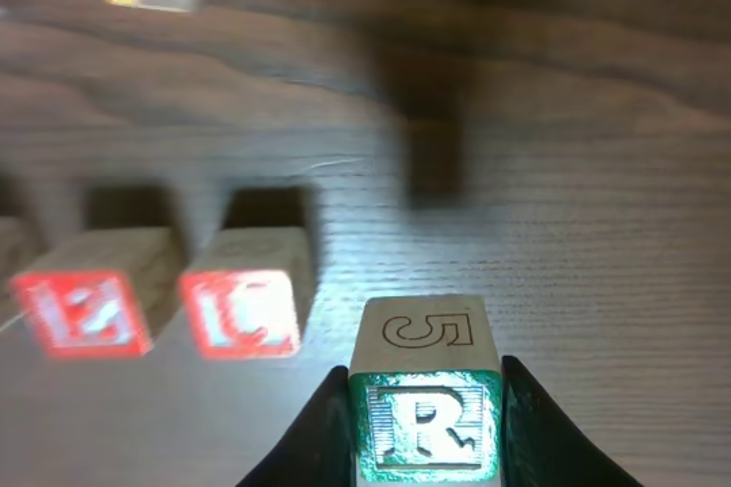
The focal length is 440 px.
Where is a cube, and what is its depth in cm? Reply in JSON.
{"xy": [424, 380], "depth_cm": 8.4}
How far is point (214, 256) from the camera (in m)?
0.13
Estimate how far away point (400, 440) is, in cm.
8.7
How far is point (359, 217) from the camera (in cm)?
14.8
